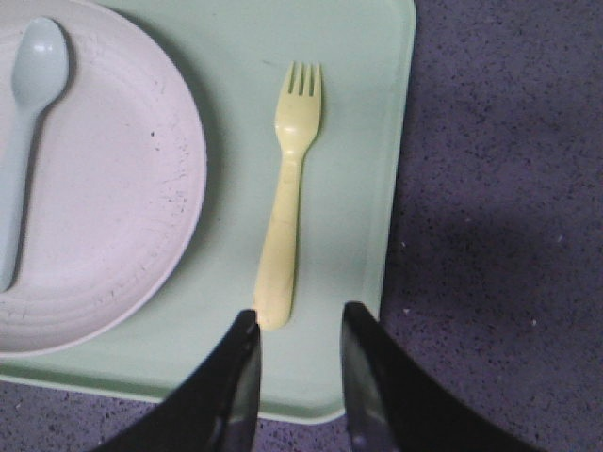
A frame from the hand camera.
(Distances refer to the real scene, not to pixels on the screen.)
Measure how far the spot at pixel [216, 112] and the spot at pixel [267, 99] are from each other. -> Estimated: 3.1 centimeters.
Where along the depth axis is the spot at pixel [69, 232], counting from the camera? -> 26.7 centimeters.
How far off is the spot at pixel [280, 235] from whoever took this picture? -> Roughly 26.6 centimeters from the viewpoint.
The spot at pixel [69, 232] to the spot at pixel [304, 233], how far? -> Roughly 13.5 centimeters in a straight line.
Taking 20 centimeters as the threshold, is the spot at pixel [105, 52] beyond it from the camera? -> yes
